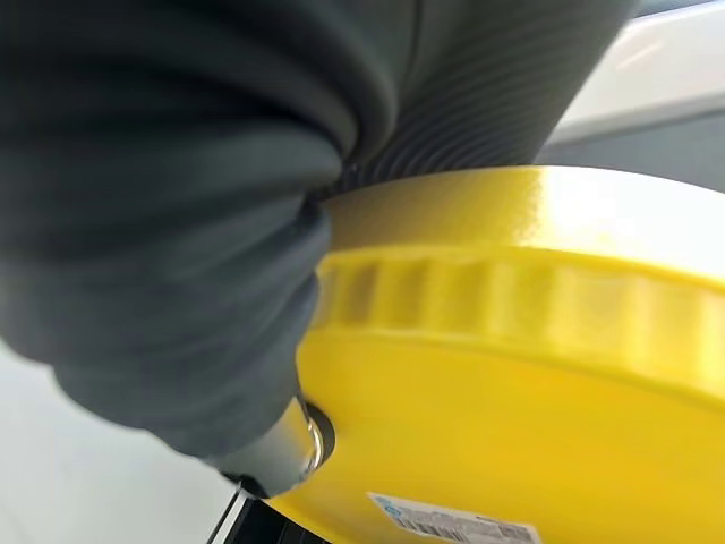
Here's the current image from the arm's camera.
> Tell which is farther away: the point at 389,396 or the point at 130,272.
the point at 389,396
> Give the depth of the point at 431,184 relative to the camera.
0.080 metres
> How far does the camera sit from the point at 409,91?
0.066 metres
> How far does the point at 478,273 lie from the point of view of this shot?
0.066 metres
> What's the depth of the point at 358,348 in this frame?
0.083 metres
